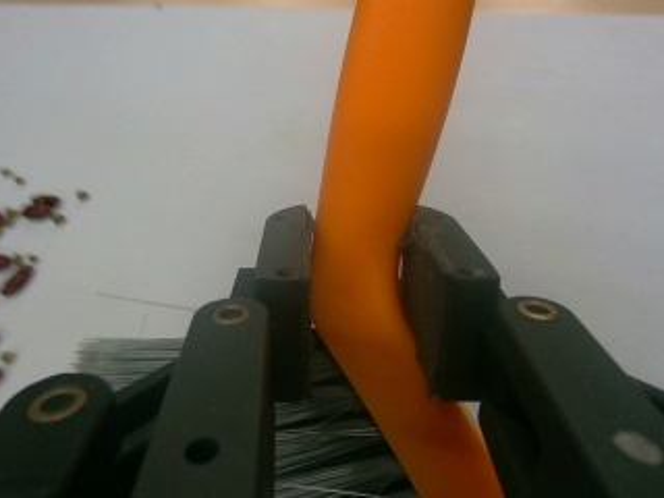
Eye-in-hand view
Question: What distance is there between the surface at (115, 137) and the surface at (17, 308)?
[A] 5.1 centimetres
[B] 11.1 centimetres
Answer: [B] 11.1 centimetres

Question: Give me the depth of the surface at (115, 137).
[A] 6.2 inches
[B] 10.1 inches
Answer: [B] 10.1 inches

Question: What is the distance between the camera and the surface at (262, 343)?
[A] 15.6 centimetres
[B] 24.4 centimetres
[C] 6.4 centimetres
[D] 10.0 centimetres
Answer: [C] 6.4 centimetres

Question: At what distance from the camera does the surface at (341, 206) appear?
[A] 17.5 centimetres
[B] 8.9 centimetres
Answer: [B] 8.9 centimetres

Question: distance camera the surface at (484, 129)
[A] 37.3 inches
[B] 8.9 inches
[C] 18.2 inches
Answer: [B] 8.9 inches

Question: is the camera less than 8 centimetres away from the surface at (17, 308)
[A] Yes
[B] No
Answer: [B] No

